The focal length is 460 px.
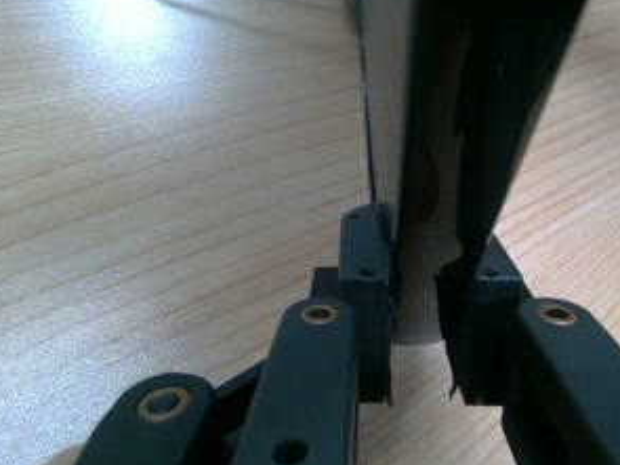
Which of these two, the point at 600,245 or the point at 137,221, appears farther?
the point at 600,245

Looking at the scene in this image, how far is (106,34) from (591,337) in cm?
15.2

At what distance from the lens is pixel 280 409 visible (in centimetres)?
5.5

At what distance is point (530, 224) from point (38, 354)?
0.135 m

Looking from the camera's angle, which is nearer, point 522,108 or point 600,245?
point 522,108

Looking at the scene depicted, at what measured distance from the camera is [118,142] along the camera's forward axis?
0.127 metres

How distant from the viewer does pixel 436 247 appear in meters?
0.066

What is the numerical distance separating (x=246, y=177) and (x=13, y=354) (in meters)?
0.065

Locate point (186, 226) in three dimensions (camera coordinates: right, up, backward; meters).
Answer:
(-0.030, 0.002, -0.117)

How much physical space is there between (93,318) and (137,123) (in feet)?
0.184

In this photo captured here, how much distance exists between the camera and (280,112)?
0.472 feet

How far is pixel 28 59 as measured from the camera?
0.135m

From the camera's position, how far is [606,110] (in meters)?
0.184

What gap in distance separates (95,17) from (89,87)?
30mm

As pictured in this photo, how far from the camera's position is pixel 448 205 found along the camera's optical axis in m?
0.059

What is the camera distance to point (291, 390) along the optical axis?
58mm

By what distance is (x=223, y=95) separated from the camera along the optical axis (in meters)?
0.143

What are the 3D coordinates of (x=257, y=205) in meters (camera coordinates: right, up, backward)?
(-0.014, 0.007, -0.125)

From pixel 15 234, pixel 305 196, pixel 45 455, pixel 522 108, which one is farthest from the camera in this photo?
pixel 305 196

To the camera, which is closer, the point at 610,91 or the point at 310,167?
the point at 310,167

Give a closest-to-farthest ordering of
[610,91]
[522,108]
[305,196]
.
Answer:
[522,108]
[305,196]
[610,91]

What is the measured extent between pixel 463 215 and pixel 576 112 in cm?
15.6

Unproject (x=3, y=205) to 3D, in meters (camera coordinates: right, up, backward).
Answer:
(-0.069, 0.006, -0.112)
